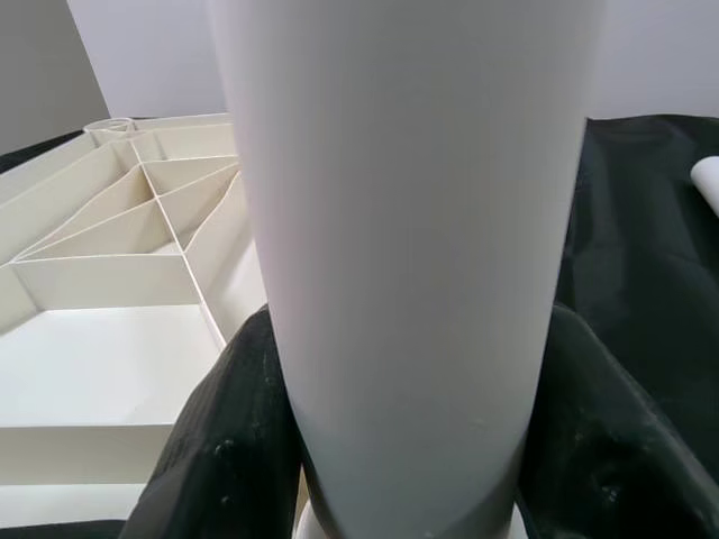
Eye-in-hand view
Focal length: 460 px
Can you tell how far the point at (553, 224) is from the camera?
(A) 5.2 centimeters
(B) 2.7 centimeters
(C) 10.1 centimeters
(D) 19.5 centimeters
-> (A)
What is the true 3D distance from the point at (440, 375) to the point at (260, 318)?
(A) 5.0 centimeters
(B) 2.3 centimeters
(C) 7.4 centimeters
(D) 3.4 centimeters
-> (D)
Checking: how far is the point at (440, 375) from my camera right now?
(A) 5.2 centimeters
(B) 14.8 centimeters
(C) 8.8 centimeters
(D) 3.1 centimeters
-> (A)
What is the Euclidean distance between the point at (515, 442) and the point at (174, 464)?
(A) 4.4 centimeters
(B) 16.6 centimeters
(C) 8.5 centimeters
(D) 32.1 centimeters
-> (A)
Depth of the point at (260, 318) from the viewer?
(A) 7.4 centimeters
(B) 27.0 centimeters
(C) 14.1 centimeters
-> (A)
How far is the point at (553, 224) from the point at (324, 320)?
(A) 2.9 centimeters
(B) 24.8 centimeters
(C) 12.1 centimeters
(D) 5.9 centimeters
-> (A)
